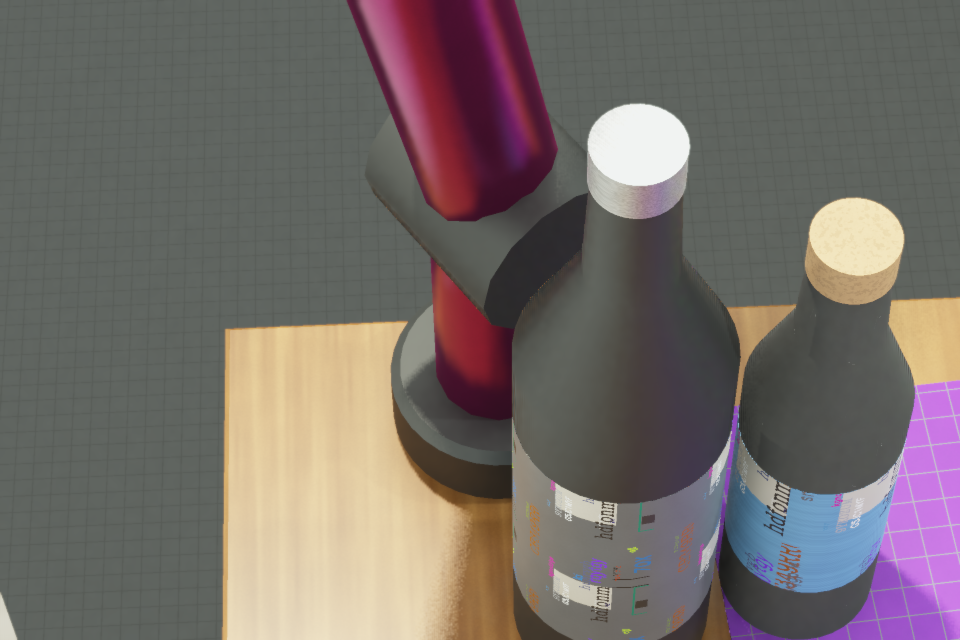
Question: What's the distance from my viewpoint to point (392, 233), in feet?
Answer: about 7.5 feet

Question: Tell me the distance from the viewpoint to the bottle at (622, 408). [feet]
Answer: about 2.8 feet

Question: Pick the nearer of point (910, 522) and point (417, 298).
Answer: point (910, 522)

